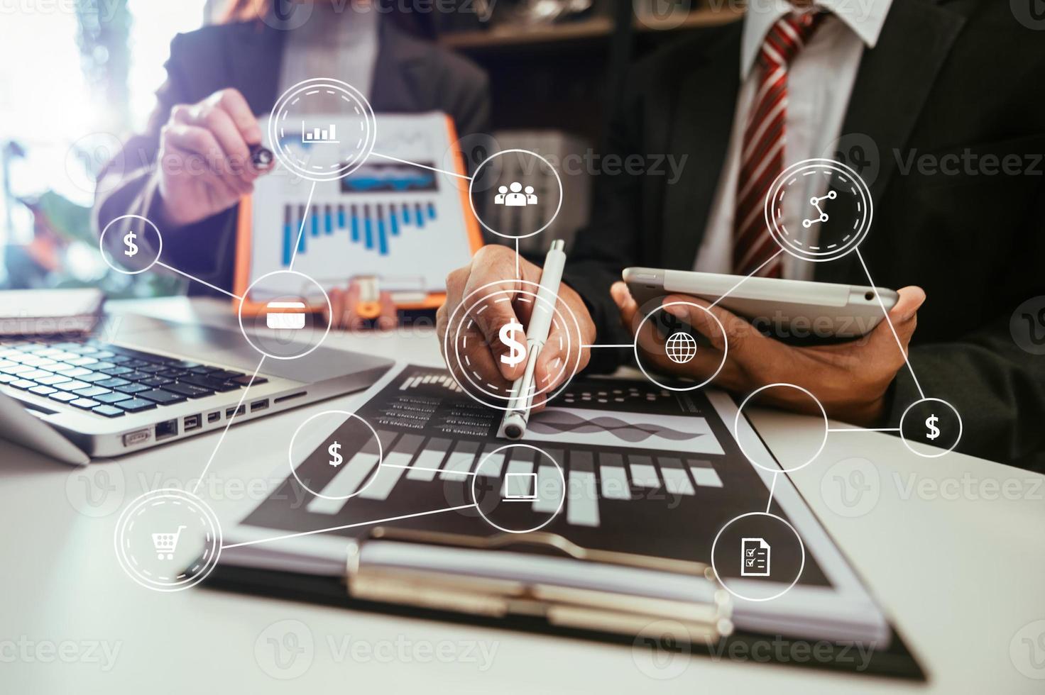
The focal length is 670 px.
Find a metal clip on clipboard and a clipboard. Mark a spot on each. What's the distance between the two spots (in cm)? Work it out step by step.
Metal clip on clipboard: at (533, 592), depth: about 23.4 cm
Clipboard: at (568, 548), depth: about 25.0 cm
Difference in the image plane: about 1.7 cm
Depth difference = 25.0 - 23.4 = 1.6 cm
Total distance = sqrt(difference in the image plane^2 + depth difference^2) = sqrt(1.7^2 + 1.6^2) = 2.3 cm
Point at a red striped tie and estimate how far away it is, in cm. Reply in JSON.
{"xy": [766, 144], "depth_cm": 62.2}
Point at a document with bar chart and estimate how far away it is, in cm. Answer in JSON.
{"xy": [605, 476], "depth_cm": 31.0}
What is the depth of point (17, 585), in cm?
24.8
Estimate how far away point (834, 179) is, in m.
0.568
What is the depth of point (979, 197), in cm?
51.4
